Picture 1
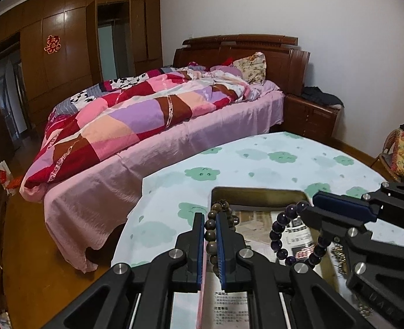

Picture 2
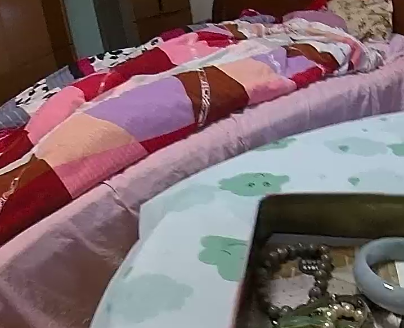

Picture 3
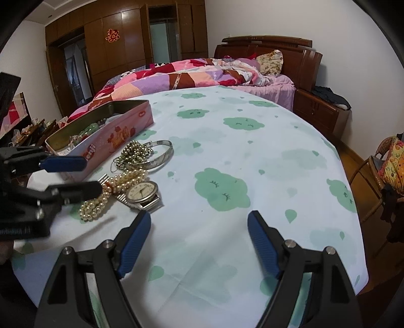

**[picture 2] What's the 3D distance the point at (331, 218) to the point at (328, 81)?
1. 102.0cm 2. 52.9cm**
1

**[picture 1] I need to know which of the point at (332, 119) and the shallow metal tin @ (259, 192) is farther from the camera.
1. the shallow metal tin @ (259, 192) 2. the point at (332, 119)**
2

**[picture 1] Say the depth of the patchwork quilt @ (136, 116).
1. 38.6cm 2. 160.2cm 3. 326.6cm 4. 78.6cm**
4

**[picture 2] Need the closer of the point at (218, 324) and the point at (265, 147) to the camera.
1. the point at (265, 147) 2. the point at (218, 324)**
2

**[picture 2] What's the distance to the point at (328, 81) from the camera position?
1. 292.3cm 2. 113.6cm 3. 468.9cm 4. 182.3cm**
2

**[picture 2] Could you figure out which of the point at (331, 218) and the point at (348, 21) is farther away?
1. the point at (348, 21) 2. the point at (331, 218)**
1

